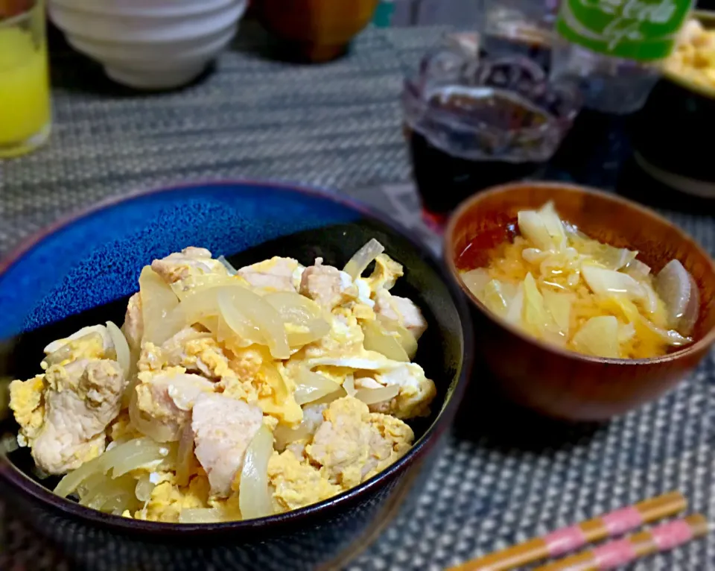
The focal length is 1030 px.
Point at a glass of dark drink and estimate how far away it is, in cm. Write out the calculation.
Location: (480, 123)
Opposite edges: (412, 163), (570, 84)
Apparent size = √((570 - 412)² + (163 - 84)²) = 177 px
Real size ≈ 8.8 cm
Distance = focal length × real size / apparent size = 1030 × 8.8 / 177 = 51.2 cm
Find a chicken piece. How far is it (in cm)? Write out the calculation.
Location: (77, 413)
Opposite edges: (48, 472), (103, 359)
Apparent size = √((103 - 48)² + (472 - 359)²) = 126 px
Real size ≈ 3.5 cm
Distance = focal length × real size / apparent size = 1030 × 3.5 / 126 = 28.6 cm
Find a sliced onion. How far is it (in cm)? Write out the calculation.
Location: (114, 462)
Opposite edges: (54, 489), (163, 446)
Apparent size = √((163 - 54)² + (489 - 446)²) = 117 px
Real size ≈ 3.2 cm
Distance = focal length × real size / apparent size = 1030 × 3.2 / 117 = 28.2 cm
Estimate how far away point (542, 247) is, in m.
0.398
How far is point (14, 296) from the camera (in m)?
0.295
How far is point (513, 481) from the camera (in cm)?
37.4
